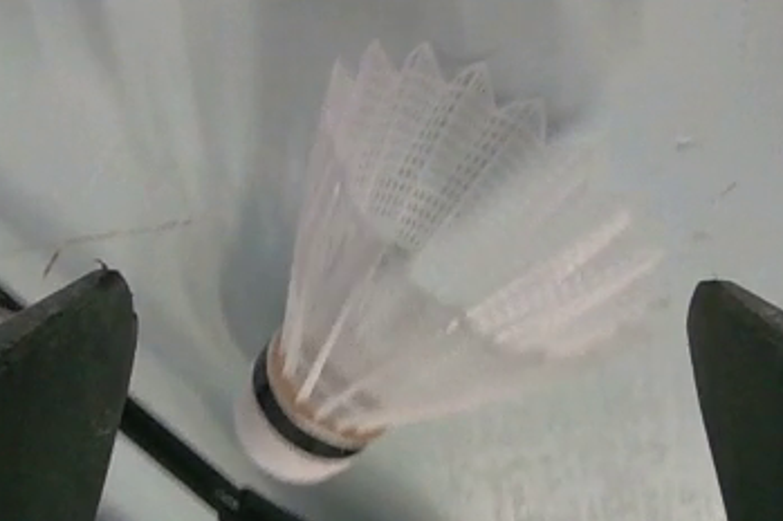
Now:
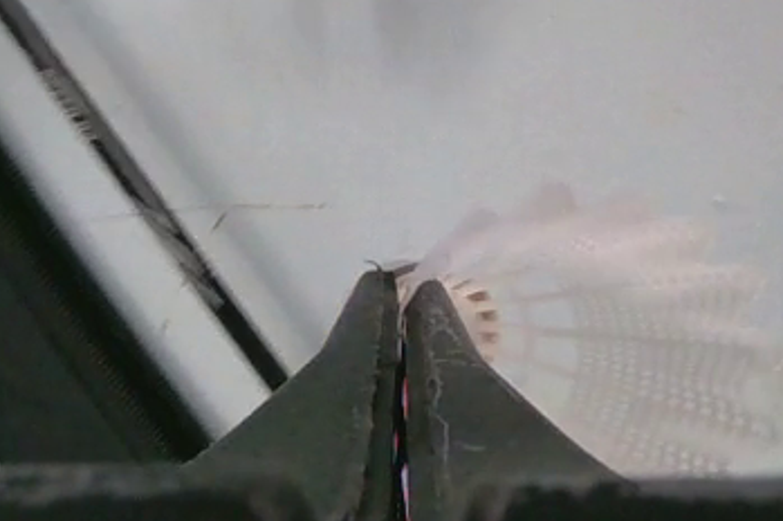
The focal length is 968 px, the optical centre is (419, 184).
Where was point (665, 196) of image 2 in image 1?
[624, 146]
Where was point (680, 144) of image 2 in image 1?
[638, 82]
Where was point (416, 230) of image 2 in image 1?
[320, 234]
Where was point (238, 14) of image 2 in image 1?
out of view
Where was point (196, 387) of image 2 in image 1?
hidden
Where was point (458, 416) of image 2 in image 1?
on the gripper
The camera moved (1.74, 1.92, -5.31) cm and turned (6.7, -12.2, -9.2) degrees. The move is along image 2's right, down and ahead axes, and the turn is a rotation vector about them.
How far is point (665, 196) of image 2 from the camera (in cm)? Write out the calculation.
Same point in image 1: (624, 146)
Lens distortion: small
Without the rotation = (624, 146) rotated by (-6.7, 12.2, 9.2) degrees = (848, 314)
Shift in x = 848 - 665 = 183 px
Pixels from centre = 848 - 419 = 429 px
Depth = (focal length · move right - pixels from centre · move ahead) / shift = (968 · 1.74 - 429 · (-5.31)) / 183 = (1684.32 - (-2277.99)) / 183 = 3962.31 / 183 = 21.7 cm
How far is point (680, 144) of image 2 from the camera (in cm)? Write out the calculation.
Same point in image 1: (638, 82)
Lens distortion: small
Without the rotation = (638, 82) rotated by (-6.7, 12.2, 9.2) degrees = (873, 248)
Shift in x = 873 - 680 = 193 px
Pixels from centre = 873 - 419 = 454 px
Depth = (focal length · move right - pixels from centre · move ahead) / shift = (968 · 1.74 - 454 · (-5.31)) / 193 = (1684.32 - (-2410.74)) / 193 = 4095.06 / 193 = 21.2 cm
